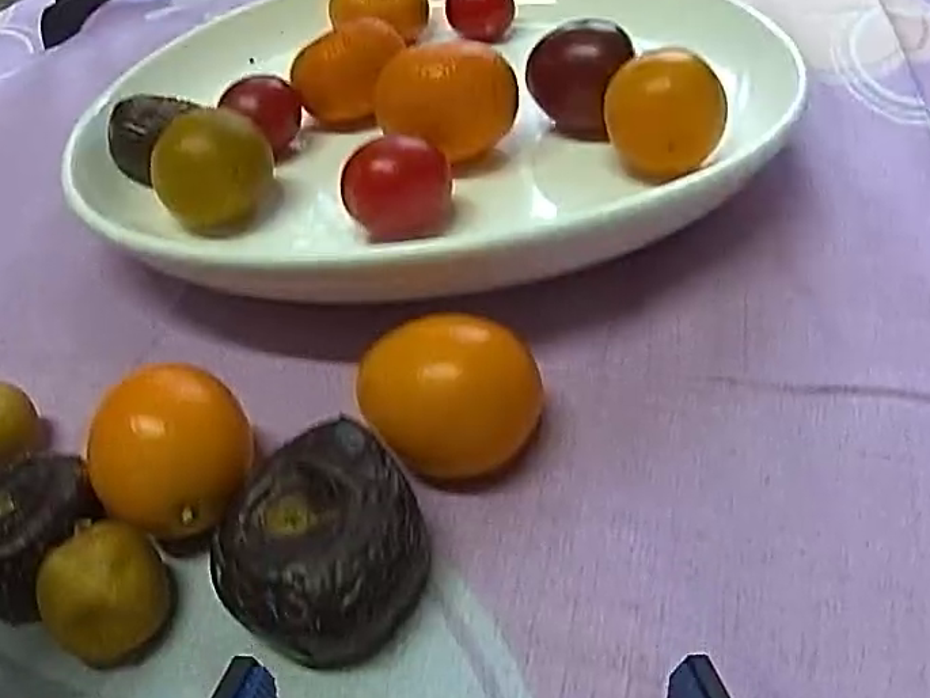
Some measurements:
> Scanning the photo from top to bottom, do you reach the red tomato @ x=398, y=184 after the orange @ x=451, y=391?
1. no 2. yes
1
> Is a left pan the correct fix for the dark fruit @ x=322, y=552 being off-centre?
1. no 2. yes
2
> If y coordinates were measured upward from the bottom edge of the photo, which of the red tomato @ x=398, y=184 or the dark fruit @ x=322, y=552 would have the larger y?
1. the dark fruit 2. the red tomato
2
